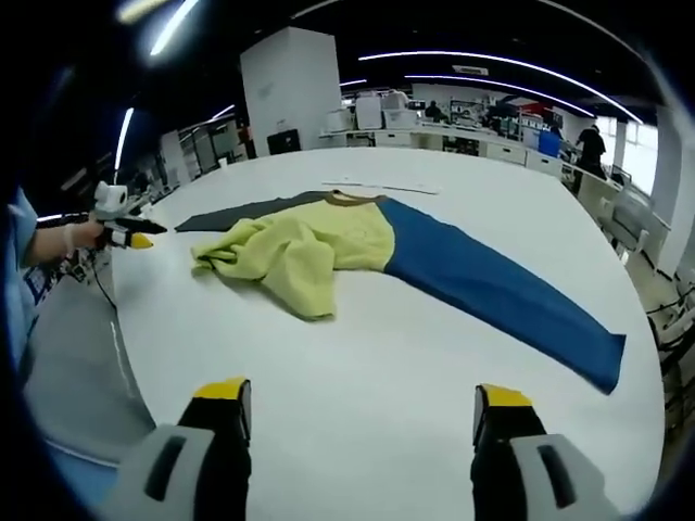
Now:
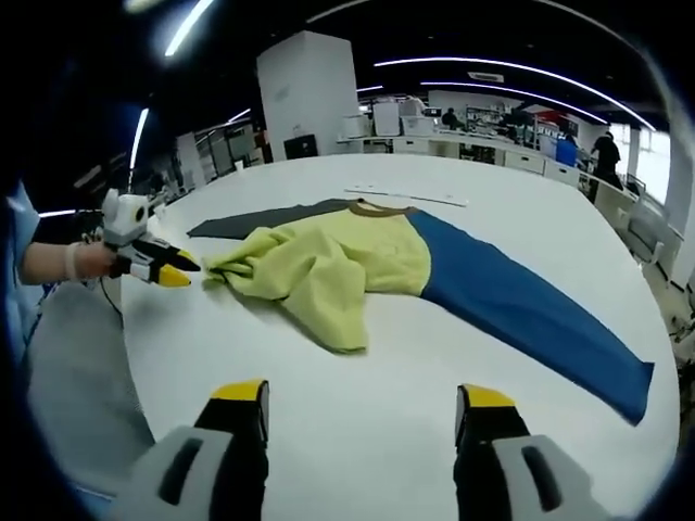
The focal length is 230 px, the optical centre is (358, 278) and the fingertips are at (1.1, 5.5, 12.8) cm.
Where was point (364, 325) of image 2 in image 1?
[333, 298]
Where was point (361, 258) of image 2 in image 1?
[330, 241]
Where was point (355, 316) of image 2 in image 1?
[326, 291]
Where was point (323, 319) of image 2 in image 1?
[297, 294]
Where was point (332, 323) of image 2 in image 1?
[305, 297]
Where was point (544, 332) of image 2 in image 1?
[506, 304]
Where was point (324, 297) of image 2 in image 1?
[298, 276]
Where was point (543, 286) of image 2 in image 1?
[507, 263]
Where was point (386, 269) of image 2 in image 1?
[353, 249]
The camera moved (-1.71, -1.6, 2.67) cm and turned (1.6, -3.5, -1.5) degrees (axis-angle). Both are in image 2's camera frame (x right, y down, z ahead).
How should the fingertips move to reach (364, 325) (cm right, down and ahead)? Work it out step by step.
In image 1: (333, 298)
Lens distortion: small
With the camera's turn undone = (333, 298) rotated by (-1.6, 3.5, 1.5) degrees = (346, 304)
Disparity in y = 304 - 325 = -21 px
Pixels from centre = 304 - 278 = 26 px
Depth = (focal length · move down - pixels from centre · move ahead) / disparity = (230 · (-1.6) - 26 · 2.67) / (-21) = (-368 - 69.42) / (-21) = -437.42 / (-21) = 20.8 cm
Right of the camera = (x - centre x) · depth / focal length = (364 - 358) · 20.8 / 230 = 0.5 cm
Down from the camera = (y - centre y) · depth / focal length = (325 - 278) · 20.8 / 230 = 4.3 cm
From the fingertips = (right, down, depth) - fingertips = (0.5, 4.3, 20.8) - (1.1, 5.5, 12.8) = (-0.6, -1.2, 8.0) cm
Would the fingertips close on that exact spot? no
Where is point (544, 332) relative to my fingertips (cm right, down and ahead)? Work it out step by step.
In image 1: (506, 304)
Lens distortion: too large to triangulate
Depth by eye ≈ 15.8 cm
Right of the camera ≈ 17.3 cm
Down from the camera ≈ 5.0 cm
From the fingertips = (right, down, depth) - fingertips = (17.3, 5.0, 15.8) - (1.1, 5.5, 12.8) = (16.2, -0.5, 3.0) cm
Would the fingertips close on that exact spot? no
